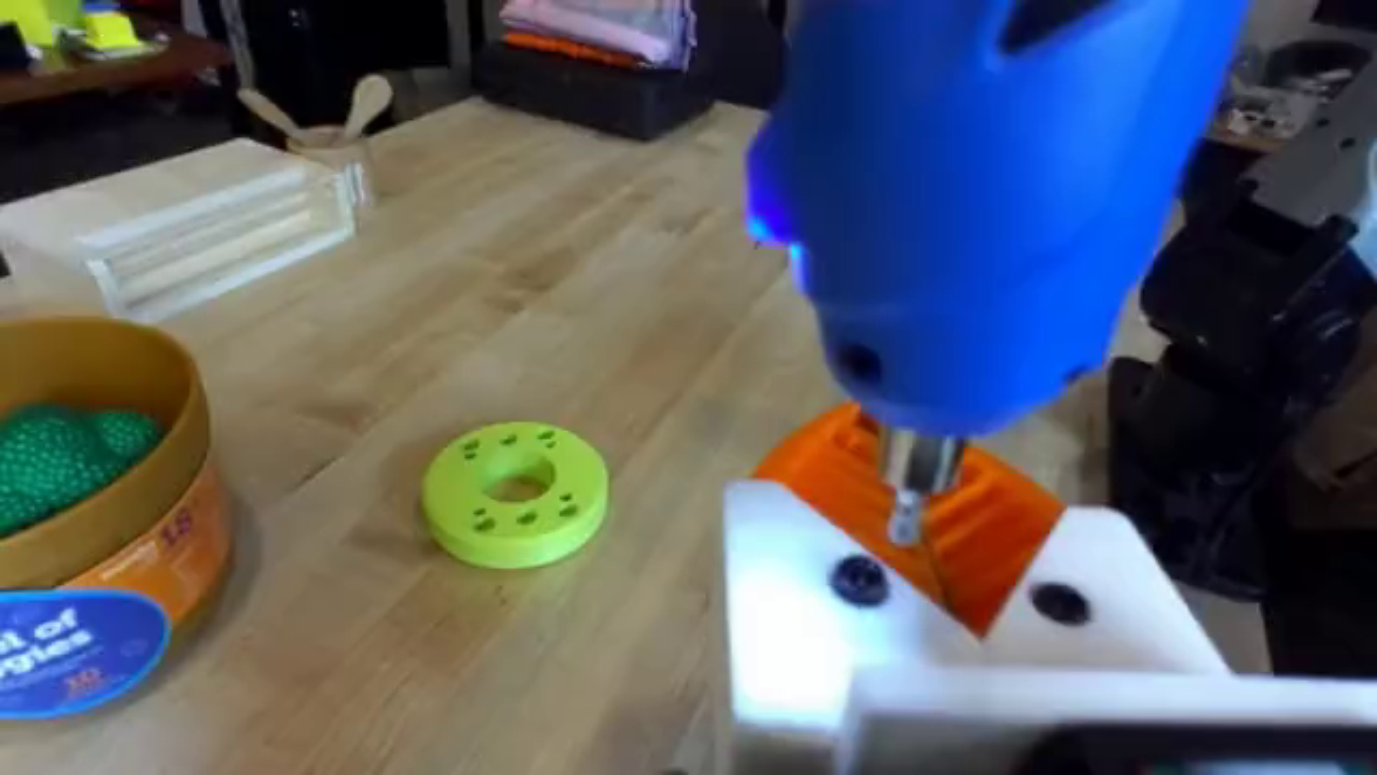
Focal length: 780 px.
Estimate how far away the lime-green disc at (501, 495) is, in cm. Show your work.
True span ≈ 9.0 cm
Opposite edges: (422, 495), (607, 495)
Apparent span = 607 - 422 = 185 px
Distance = focal length · true span / apparent span = 780 · 9.0 / 185 = 37.9 cm
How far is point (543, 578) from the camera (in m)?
0.374
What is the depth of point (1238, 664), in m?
0.366
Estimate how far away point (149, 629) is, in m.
0.296
